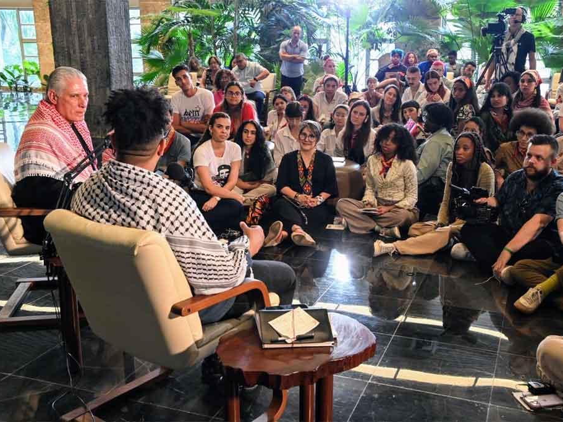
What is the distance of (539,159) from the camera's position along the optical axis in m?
3.87

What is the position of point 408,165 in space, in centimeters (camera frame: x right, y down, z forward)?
(105, -38, 504)

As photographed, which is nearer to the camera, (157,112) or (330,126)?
(157,112)

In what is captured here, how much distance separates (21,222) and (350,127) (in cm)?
354

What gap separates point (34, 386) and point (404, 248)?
2757 millimetres

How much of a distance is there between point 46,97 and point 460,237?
2.88 metres

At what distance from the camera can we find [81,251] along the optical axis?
2.07 meters

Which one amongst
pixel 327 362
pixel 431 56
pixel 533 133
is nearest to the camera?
pixel 327 362

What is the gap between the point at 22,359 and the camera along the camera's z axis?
9.74 feet

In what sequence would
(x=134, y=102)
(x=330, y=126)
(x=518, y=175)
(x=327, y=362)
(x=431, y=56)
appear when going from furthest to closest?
(x=431, y=56) → (x=330, y=126) → (x=518, y=175) → (x=134, y=102) → (x=327, y=362)

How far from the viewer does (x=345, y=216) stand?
17.1ft

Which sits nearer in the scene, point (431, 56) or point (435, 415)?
point (435, 415)

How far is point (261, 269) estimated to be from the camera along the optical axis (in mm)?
2770

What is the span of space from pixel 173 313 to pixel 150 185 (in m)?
0.44

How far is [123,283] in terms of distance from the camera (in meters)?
2.03

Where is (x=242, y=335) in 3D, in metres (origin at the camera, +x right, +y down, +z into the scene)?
(-0.13, 0.41, 2.05)

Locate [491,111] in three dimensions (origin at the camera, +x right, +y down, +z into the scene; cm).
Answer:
(204, -97, 596)

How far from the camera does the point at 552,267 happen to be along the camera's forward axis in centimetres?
372

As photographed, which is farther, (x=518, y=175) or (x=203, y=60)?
(x=203, y=60)

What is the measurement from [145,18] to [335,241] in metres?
11.9

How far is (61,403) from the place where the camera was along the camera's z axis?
2597 millimetres

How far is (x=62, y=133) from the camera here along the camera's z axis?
3147mm

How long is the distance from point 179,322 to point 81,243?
416 millimetres
